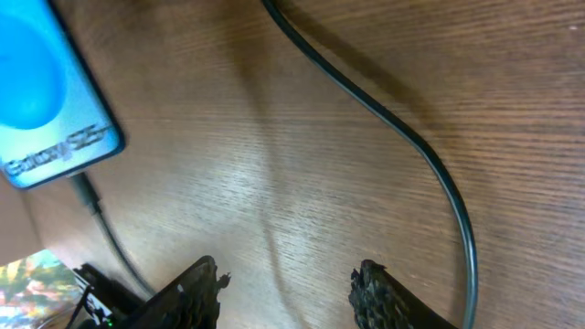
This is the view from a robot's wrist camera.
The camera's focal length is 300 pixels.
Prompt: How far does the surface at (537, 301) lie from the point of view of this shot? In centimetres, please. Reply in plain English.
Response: Roughly 11.0 centimeters.

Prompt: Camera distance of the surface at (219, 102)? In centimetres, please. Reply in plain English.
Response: Maybe 18.6 centimeters.

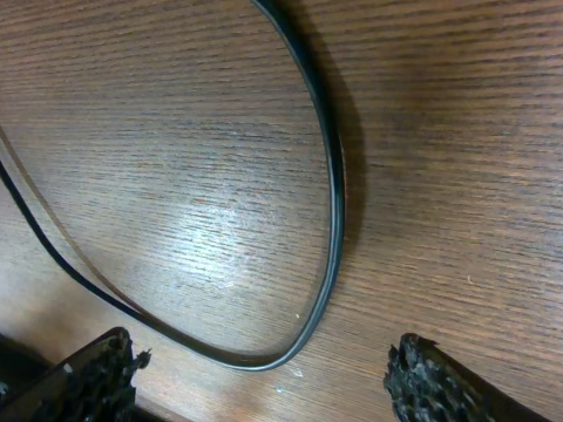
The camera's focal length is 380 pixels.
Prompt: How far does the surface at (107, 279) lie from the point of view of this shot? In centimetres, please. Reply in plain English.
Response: Roughly 21.0 centimeters.

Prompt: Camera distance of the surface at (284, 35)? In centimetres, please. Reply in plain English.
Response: Maybe 10.1 centimeters.

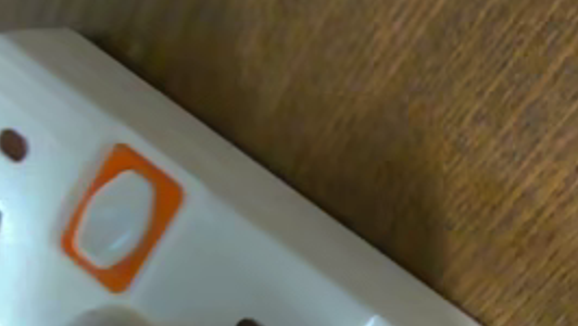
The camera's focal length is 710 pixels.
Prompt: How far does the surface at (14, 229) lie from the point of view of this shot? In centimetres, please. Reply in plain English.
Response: Roughly 13.5 centimeters.

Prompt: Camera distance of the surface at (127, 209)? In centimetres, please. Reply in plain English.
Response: Maybe 12.3 centimeters.

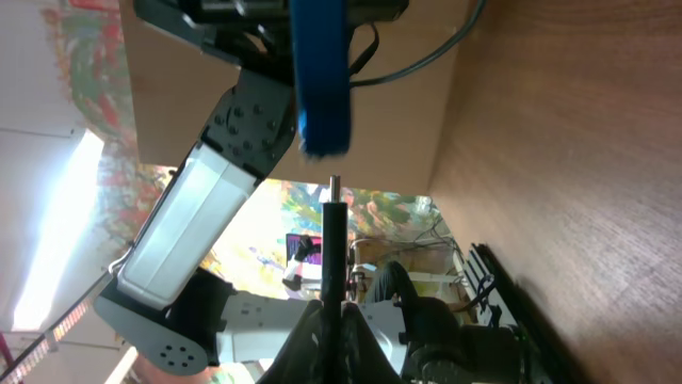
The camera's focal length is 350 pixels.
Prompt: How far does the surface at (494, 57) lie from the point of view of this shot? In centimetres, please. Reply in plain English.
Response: Roughly 57.9 centimeters.

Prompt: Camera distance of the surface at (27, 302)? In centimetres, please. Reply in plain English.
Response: Maybe 224.3 centimeters.

